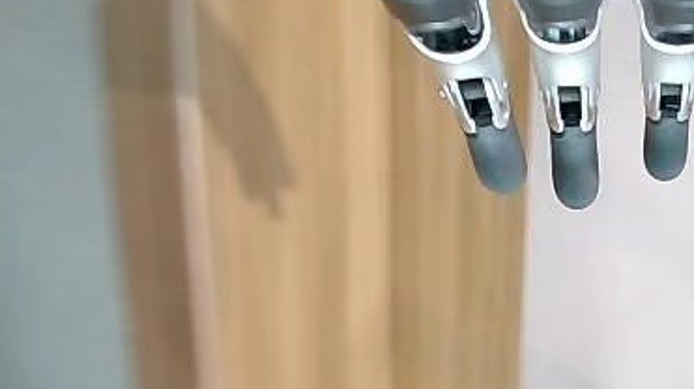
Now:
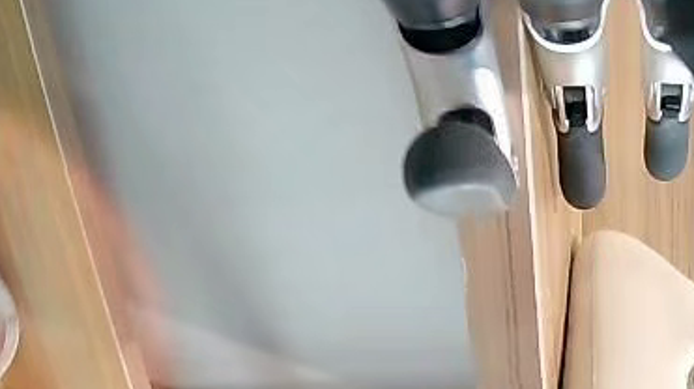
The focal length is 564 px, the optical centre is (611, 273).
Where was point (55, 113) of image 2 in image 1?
out of view
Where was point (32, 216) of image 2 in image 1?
out of view
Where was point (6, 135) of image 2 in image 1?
out of view
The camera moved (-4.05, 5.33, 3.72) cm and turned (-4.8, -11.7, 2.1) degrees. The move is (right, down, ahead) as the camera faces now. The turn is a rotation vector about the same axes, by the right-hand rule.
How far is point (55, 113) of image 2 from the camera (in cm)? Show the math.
In image 1: out of view, so can't triangulate
Depth ≈ 27.5 cm
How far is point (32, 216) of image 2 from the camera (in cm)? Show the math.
In image 1: out of view, so can't triangulate
Depth ≈ 28.2 cm
